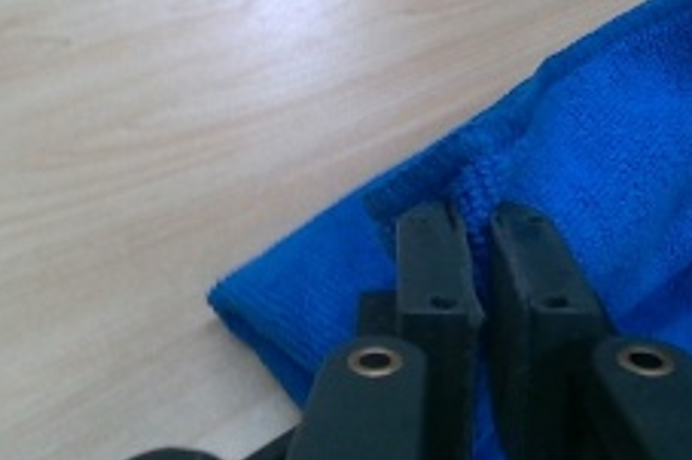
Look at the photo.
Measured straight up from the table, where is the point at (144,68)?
approx. 0.0cm
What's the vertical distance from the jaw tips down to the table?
approx. 6.6cm
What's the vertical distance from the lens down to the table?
approx. 15.9cm
